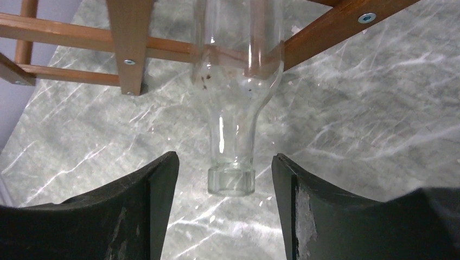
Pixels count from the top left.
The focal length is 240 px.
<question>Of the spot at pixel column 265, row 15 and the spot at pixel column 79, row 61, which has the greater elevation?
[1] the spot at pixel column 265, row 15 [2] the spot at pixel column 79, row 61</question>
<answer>[1] the spot at pixel column 265, row 15</answer>
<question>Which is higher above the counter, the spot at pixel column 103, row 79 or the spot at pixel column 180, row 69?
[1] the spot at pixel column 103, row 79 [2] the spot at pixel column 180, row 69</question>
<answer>[1] the spot at pixel column 103, row 79</answer>
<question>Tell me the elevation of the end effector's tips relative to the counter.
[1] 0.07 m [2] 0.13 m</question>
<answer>[1] 0.07 m</answer>
